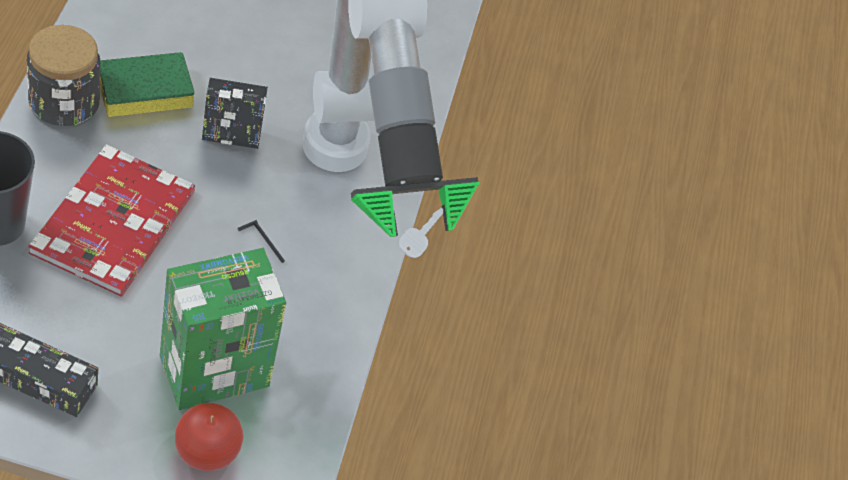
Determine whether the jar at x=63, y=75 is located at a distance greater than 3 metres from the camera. no
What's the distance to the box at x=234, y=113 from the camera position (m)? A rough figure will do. 1.8 metres
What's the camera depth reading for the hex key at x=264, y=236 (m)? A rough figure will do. 1.7 metres
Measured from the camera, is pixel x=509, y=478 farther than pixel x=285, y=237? yes
